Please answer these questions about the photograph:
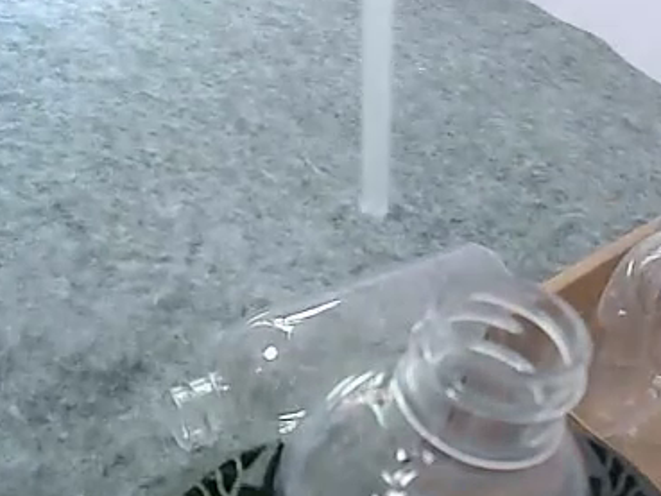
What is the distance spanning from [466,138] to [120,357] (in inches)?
8.71

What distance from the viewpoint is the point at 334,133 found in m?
0.383

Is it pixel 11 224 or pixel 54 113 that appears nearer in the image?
pixel 11 224

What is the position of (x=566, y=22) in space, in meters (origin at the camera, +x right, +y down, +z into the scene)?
(0.164, -0.157, 0.558)

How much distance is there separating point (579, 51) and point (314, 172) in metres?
0.256

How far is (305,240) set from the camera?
32.0 centimetres

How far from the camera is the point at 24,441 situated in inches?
9.31

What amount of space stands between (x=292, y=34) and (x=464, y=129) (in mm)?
106

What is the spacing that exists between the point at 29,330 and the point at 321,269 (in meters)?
0.103

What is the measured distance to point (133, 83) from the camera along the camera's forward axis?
0.376 m

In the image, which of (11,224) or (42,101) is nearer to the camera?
(11,224)

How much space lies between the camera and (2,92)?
349 millimetres

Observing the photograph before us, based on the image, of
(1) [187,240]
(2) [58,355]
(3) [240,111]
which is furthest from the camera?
(3) [240,111]

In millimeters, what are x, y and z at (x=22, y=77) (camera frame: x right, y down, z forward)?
(-128, -71, 358)

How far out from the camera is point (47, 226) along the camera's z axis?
29.6 cm

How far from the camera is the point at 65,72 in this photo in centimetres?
36.9

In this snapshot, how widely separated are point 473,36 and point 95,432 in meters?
0.352

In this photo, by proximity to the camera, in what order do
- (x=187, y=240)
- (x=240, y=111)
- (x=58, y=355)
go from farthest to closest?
(x=240, y=111) → (x=187, y=240) → (x=58, y=355)

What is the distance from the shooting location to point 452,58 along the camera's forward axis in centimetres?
47.0

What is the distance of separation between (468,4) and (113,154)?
0.290m

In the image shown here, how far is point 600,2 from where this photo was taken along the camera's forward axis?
535 millimetres

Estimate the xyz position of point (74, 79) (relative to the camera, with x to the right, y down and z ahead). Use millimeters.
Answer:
(-110, -72, 367)
